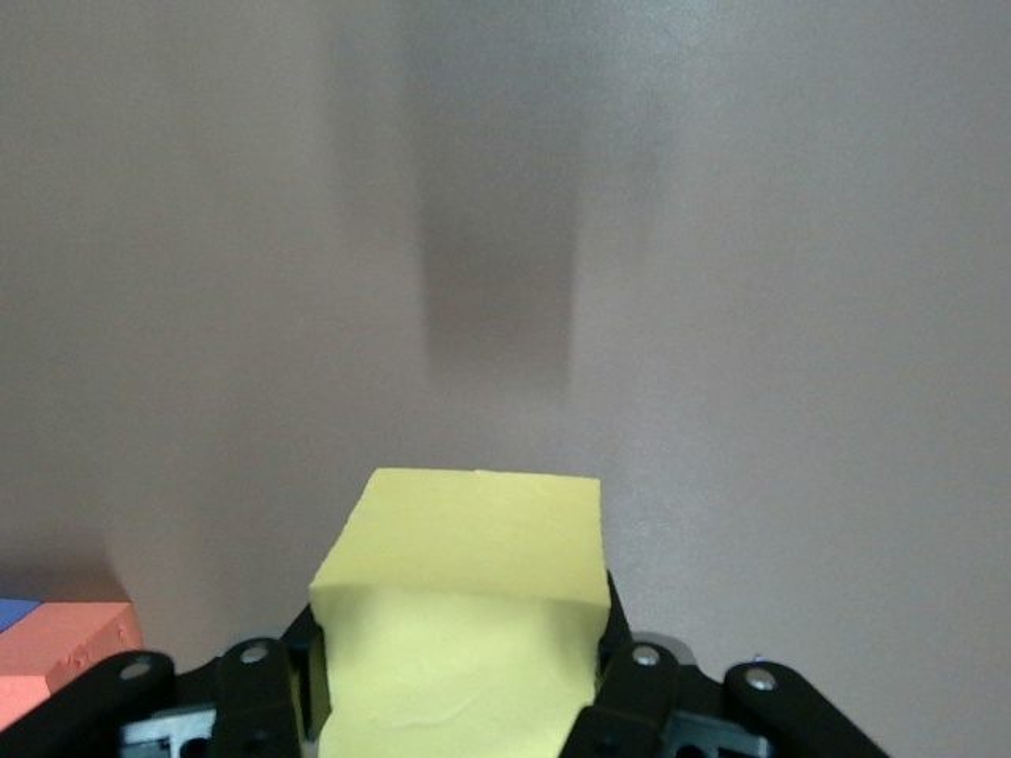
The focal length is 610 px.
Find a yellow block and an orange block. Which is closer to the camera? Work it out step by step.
Yellow block: pixel (462, 604), depth ≈ 12.3 cm
Orange block: pixel (60, 638), depth ≈ 32.7 cm
Comparison: 12.3 < 32.7
Answer: yellow block
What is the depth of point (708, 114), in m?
0.255
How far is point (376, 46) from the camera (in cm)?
26.5
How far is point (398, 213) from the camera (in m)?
0.281
